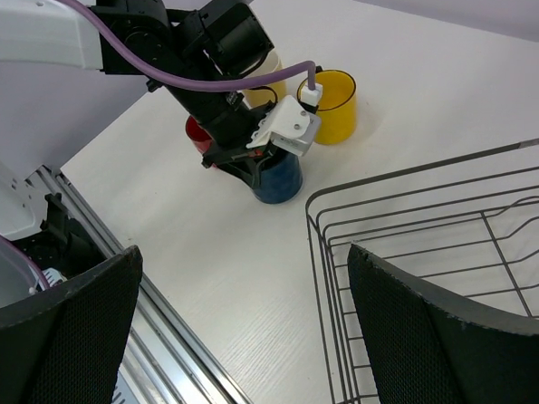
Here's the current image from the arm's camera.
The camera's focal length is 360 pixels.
Is the gripper going to be short of the rack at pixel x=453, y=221 even after moving 13 centimetres in the direction it points?
(A) Yes (B) No
A
Is the gripper going to be short of the bright yellow mug at pixel x=336, y=110 even after moving 70 centimetres in the direction it points?
(A) Yes (B) No
B
how far sideways is the bright yellow mug at pixel x=336, y=110 from the tool tip
(A) 13.5 centimetres to the left (B) 13.5 centimetres to the right
B
Relative to the gripper, is the rack on the left?
(A) Yes (B) No
B
